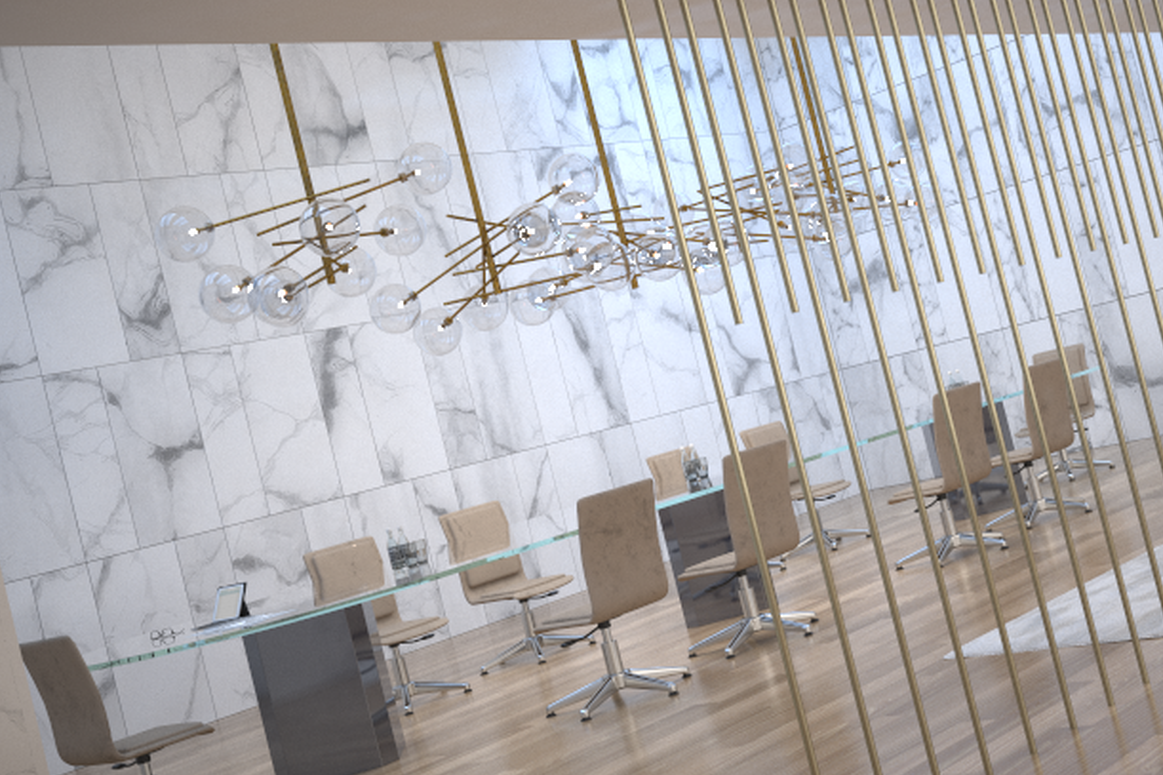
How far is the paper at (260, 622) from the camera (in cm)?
739.0
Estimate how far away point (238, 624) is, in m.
7.448
